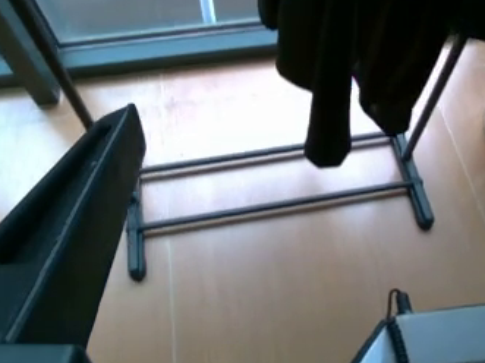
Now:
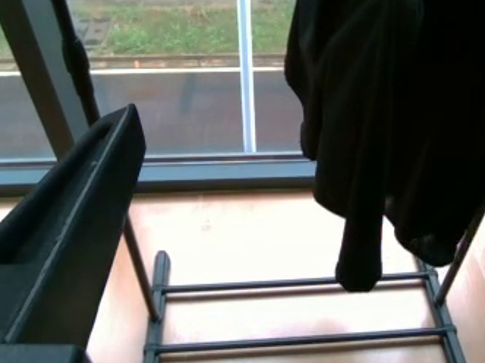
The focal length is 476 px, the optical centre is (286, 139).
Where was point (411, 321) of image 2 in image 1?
[380, 176]
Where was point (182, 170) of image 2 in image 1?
[137, 48]
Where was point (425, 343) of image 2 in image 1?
[394, 195]
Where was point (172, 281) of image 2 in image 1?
[144, 162]
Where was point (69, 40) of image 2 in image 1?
out of view
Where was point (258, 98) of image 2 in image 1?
out of view
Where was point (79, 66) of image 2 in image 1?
out of view
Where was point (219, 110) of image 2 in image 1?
out of view
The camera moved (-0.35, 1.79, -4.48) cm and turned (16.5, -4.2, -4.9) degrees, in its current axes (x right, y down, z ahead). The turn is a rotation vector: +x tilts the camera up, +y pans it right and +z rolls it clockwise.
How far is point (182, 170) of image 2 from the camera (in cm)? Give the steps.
Match in image 1: (137, 48)
Lens distortion: small
With the camera's turn undone = (137, 48) rotated by (-16.5, 4.2, 4.9) degrees = (179, 176)
Shift in y = 176 - 170 = 6 px, too small to triangulate
Estimated depth ≈ 181.3 cm
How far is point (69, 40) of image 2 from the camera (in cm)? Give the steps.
Match in image 1: out of view, so can't triangulate
Estimated depth ≈ 74.4 cm
